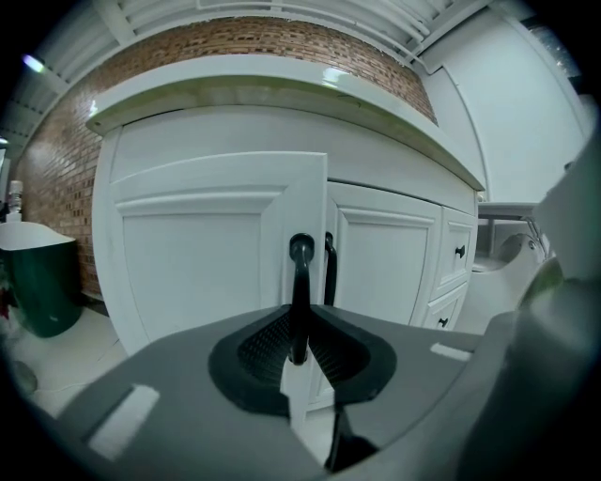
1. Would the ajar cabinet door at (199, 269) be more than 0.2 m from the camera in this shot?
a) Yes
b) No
b
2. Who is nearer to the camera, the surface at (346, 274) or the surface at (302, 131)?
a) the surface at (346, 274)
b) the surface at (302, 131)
b
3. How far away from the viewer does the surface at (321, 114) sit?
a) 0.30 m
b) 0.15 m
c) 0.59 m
b
